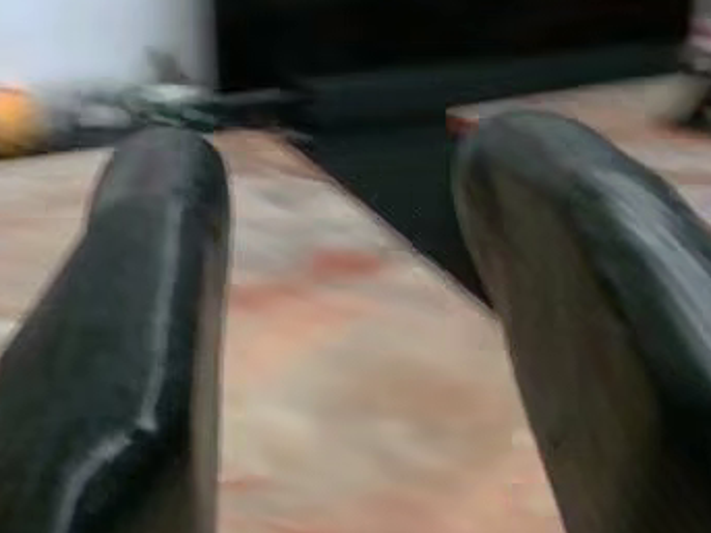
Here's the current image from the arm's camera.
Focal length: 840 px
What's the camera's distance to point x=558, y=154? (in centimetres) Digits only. 8.4
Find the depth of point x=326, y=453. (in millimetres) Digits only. 407
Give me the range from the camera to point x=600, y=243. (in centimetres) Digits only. 7.2
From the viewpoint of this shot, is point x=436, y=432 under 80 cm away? Yes
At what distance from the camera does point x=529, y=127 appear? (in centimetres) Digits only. 9.3
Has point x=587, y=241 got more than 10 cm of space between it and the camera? No
